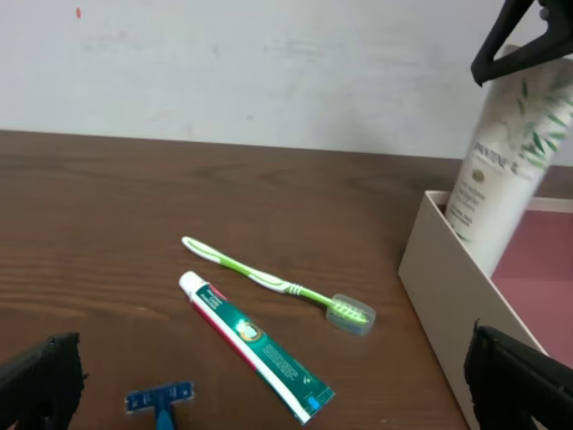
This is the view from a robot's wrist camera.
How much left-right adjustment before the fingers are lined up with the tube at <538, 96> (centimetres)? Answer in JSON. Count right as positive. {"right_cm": 16.8}
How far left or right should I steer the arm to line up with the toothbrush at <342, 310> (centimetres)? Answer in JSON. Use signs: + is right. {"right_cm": 6.2}
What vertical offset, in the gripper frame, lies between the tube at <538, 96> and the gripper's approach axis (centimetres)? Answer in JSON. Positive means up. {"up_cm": 2.5}
